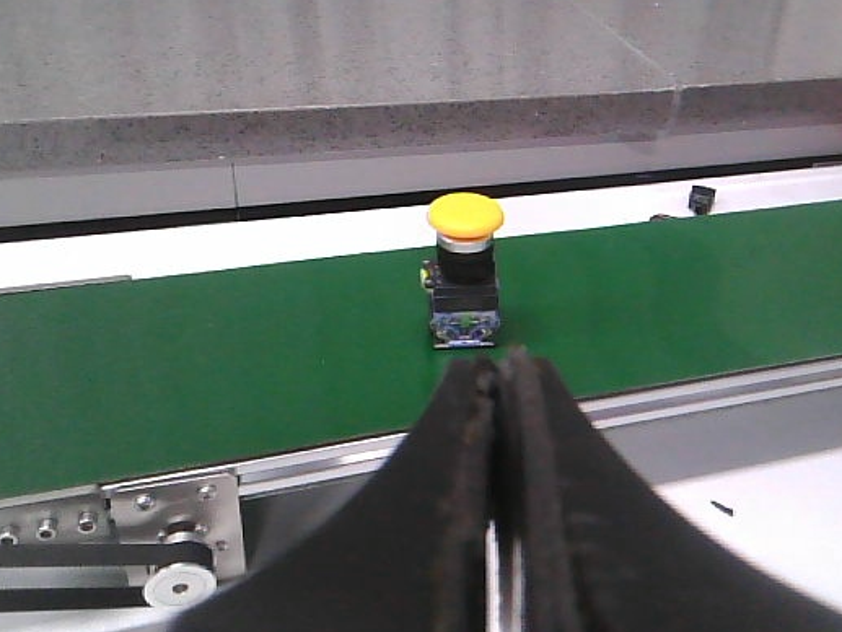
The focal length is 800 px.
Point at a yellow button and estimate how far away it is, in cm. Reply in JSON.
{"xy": [460, 215], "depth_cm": 38.6}
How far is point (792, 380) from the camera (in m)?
0.418
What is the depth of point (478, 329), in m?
0.405
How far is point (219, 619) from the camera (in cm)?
5.7
